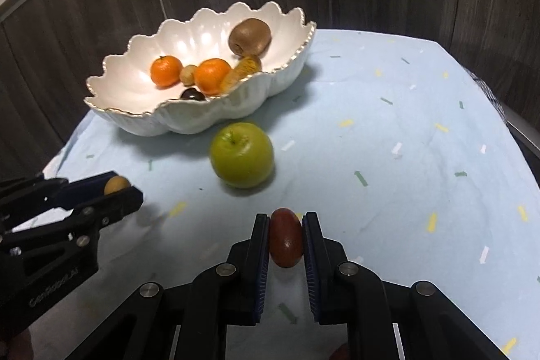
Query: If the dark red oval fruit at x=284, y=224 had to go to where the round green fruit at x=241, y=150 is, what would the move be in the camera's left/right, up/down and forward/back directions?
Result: left by 3.0 cm, up by 3.4 cm and forward by 5.9 cm
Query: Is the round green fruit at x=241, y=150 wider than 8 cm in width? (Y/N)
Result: N
